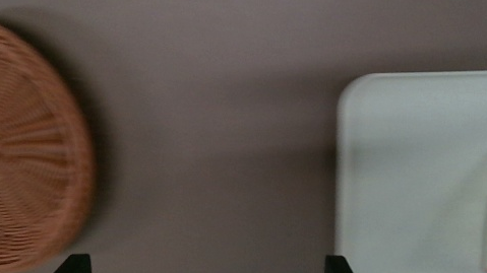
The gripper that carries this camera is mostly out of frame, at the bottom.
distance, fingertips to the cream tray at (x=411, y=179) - 30 cm
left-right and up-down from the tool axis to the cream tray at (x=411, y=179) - right by 19 cm, down by 3 cm
